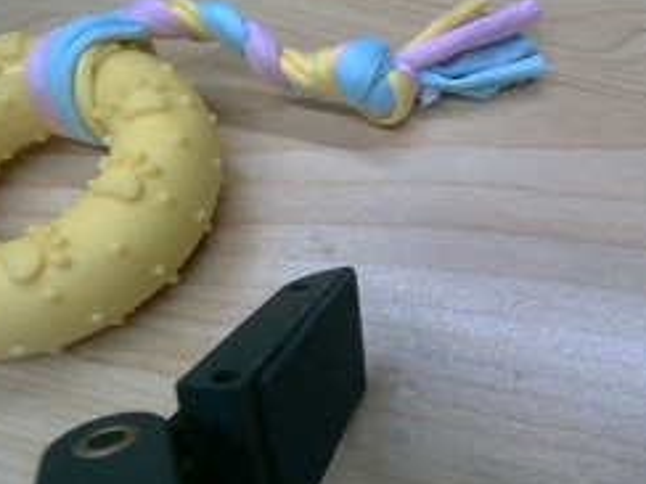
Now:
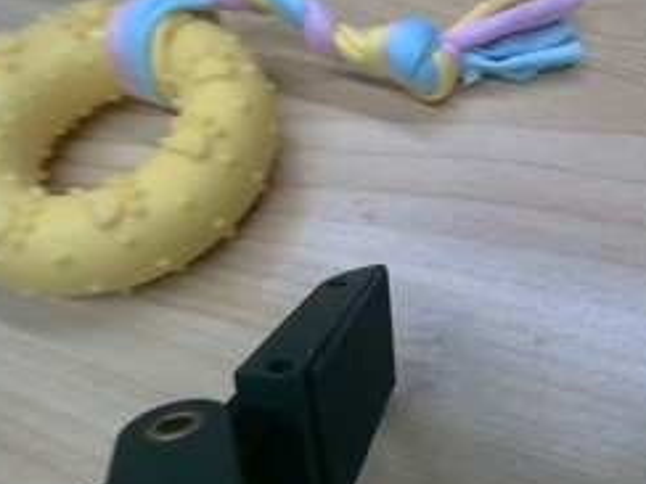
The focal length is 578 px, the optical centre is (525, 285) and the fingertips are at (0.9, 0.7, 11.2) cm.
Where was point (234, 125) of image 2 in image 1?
[171, 162]
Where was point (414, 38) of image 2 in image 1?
[365, 59]
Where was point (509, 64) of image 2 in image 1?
[468, 82]
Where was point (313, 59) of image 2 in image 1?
[260, 87]
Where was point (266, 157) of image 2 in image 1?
[209, 194]
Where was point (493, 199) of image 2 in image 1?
[460, 225]
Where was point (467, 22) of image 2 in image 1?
[421, 40]
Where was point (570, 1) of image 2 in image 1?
[529, 14]
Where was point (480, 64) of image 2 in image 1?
[438, 83]
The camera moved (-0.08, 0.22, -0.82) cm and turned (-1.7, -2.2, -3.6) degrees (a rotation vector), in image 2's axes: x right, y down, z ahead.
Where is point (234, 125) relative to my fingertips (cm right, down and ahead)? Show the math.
Match in image 1: (171, 162)
Lens distortion: small
Without the rotation = (171, 162) rotated by (1.7, 2.2, 3.6) degrees = (207, 126)
Parallax in x = 207 - 234 = -27 px
Pixels from centre = 207 - 525 = -318 px
Depth = (focal length * move right - pixels from centre * move ahead) / parallax = (578 * (-0.08) - (-318) * (-0.82)) / (-27) = (-46.24 - 260.76) / (-27) = -307 / (-27) = 11.4 cm
Right of the camera = (x - centre x) * depth / focal length = (234 - 525) * 11.4 / 578 = -5.7 cm
Down from the camera = (y - centre y) * depth / focal length = (125 - 285) * 11.4 / 578 = -3.2 cm
From the fingertips = (right, down, depth) - fingertips = (-5.7, -3.2, 11.4) - (0.9, 0.7, 11.2) = (-6.6, -3.9, 0.2) cm
Between the fingers? no
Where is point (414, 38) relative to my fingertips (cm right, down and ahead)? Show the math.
Match in image 1: (365, 59)
Lens distortion: small
Without the rotation = (365, 59) rotated by (1.7, 2.2, 3.6) degrees = (402, 32)
Parallax in x = 402 - 414 = -12 px
Pixels from centre = 402 - 525 = -123 px
Depth = (focal length * move right - pixels from centre * move ahead) / parallax = (578 * (-0.08) - (-123) * (-0.82)) / (-12) = (-46.24 - 100.86) / (-12) = -147.1 / (-12) = 12.3 cm
Right of the camera = (x - centre x) * depth / focal length = (414 - 525) * 12.3 / 578 = -2.4 cm
Down from the camera = (y - centre y) * depth / focal length = (38 - 285) * 12.3 / 578 = -5.3 cm
From the fingertips = (right, down, depth) - fingertips = (-2.4, -5.3, 12.3) - (0.9, 0.7, 11.2) = (-3.3, -6.0, 1.1) cm
Between the fingers? no
